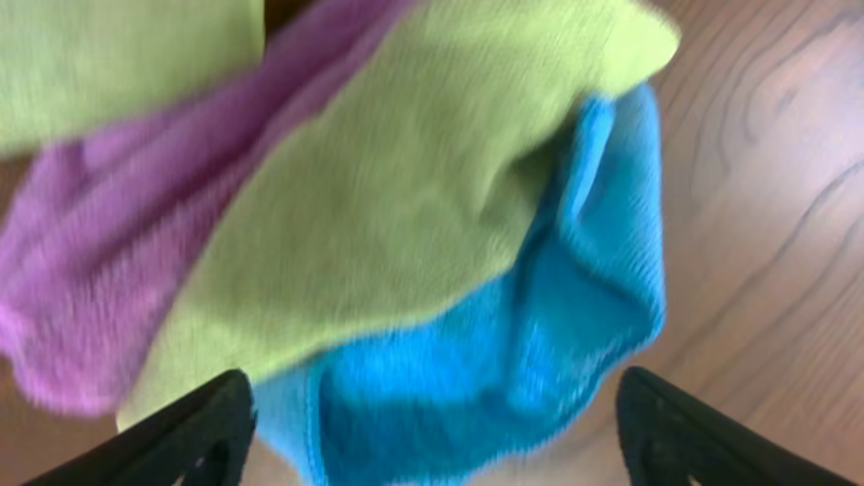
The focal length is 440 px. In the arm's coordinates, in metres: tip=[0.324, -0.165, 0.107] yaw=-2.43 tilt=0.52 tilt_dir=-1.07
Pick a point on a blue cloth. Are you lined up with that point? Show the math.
Blue cloth: at (436, 397)
Going straight down, the gripper lands at: (408, 354)
Gap right in the picture ≈ 0.011 m
Gap up in the picture ≈ -0.016 m
Picture right, in the arm's axes = (cos(yaw), sin(yaw)) = (cos(-2.43), sin(-2.43)) = (-0.757, -0.653)
Picture up, in the arm's axes = (-sin(yaw), cos(yaw)) = (0.653, -0.757)
Move = gap right × picture right + gap up × picture up = 0.011 × (-0.757, -0.653) + (-0.016) × (0.653, -0.757) = (-0.019, 0.005) m
New position = tip + move = (0.324, -0.165) + (-0.019, 0.005) = (0.305, -0.160) m
Length of the move = √((-0.019)² + 0.005²) = 0.01965 m
Lined up (within 0.02 m)? 0.01965 < 0.02, so yes
